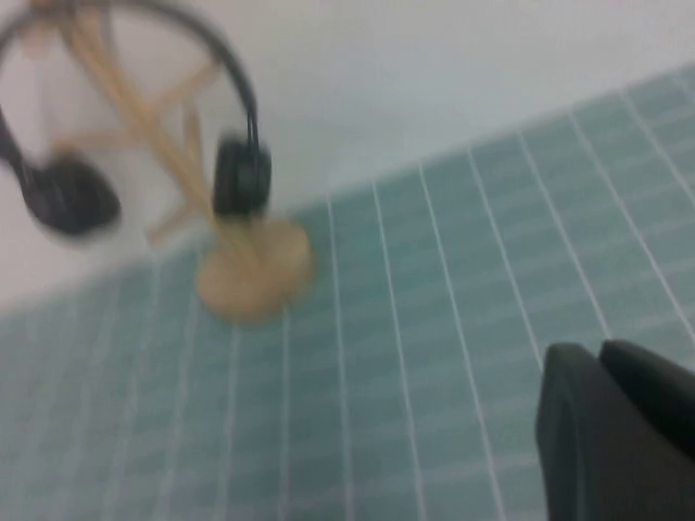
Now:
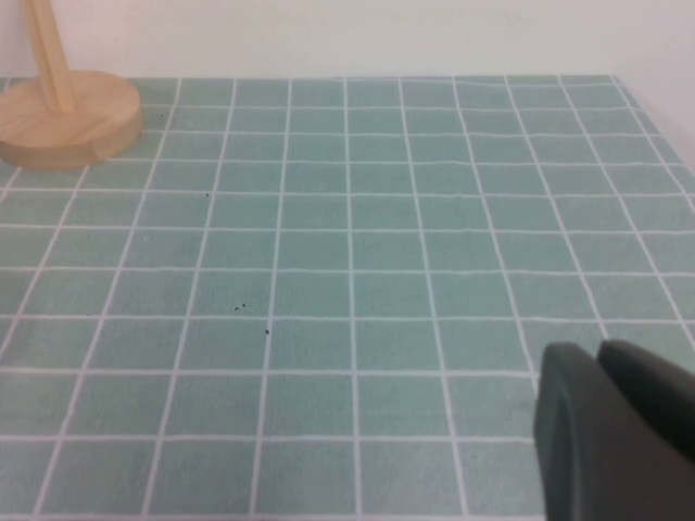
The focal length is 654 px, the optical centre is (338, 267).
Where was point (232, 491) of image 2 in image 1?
out of view
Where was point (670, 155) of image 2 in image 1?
out of view
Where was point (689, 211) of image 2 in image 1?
out of view
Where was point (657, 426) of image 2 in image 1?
on the gripper
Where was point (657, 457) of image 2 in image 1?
on the gripper
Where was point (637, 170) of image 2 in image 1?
out of view
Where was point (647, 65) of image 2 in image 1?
out of view
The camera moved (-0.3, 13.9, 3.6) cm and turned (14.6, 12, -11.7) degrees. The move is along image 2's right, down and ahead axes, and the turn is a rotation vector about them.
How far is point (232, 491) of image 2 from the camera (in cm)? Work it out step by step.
Match in image 1: out of view, so can't triangulate
Depth: about 24.8 cm
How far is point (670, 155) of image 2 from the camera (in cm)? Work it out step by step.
Match in image 1: out of view, so can't triangulate
Depth: about 44.8 cm
